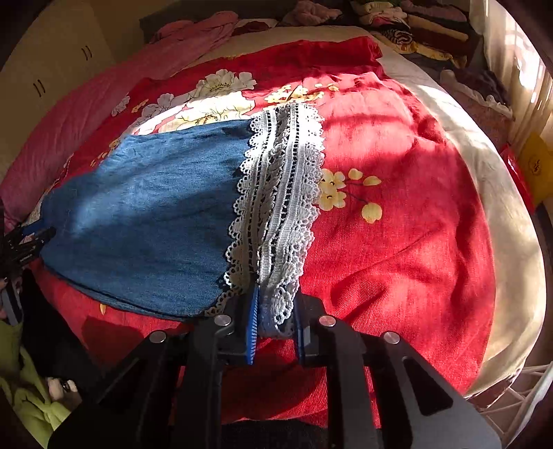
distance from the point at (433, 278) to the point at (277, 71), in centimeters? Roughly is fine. 44 cm.
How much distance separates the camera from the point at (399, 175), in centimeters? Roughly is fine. 16 cm.
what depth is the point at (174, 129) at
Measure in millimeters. 277 mm.
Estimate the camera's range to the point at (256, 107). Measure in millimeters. 275 mm.
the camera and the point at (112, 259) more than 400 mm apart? No.
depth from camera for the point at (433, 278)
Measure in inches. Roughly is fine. 4 in.
